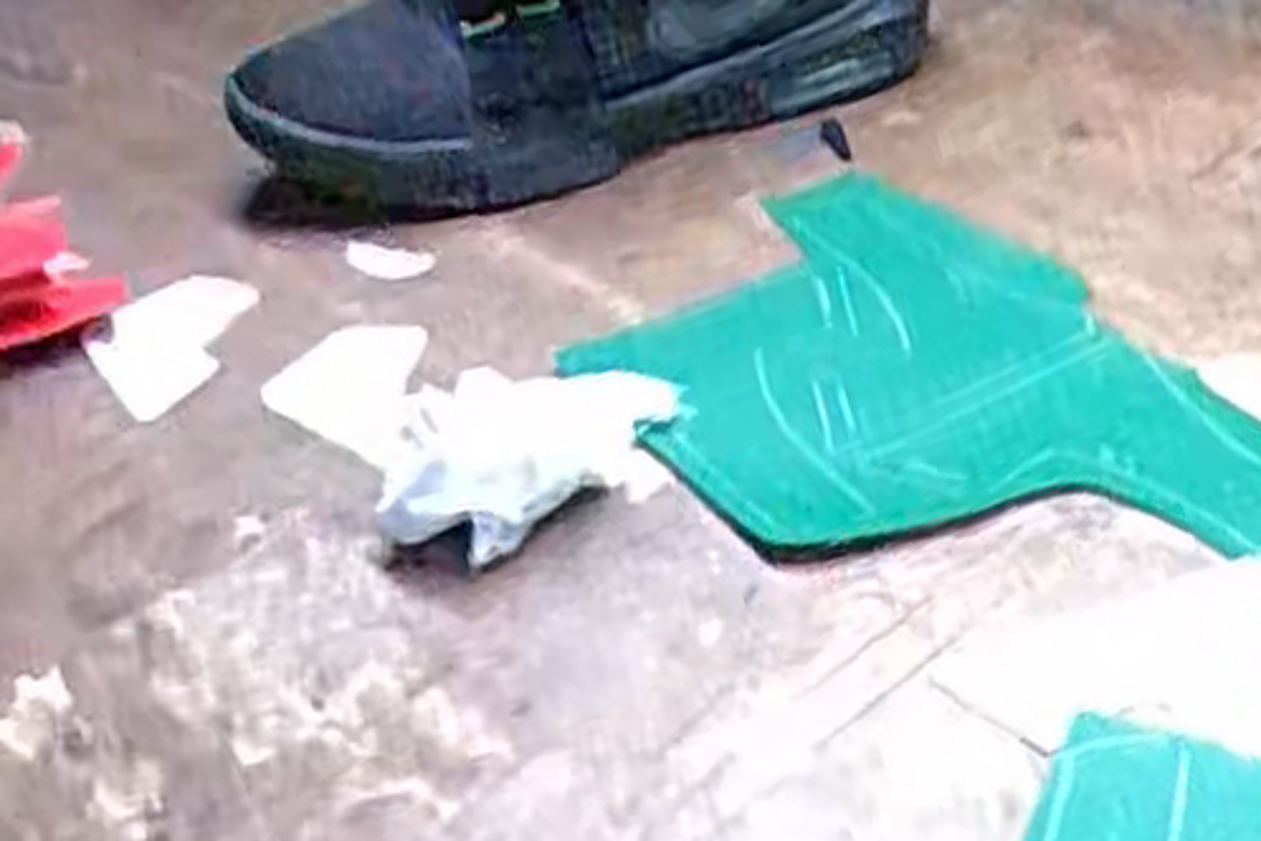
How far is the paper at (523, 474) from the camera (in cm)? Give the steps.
Endpoints: (379, 530), (678, 390)
Actual span ≈ 10.4 cm
Span in pixels = √((678 - 379)² + (530 - 390)²) = 330 px
Focal length ≈ 1850 px
Depth = focal length · actual span / span in pixels = 1850 · 10.4 / 330 = 58.3 cm
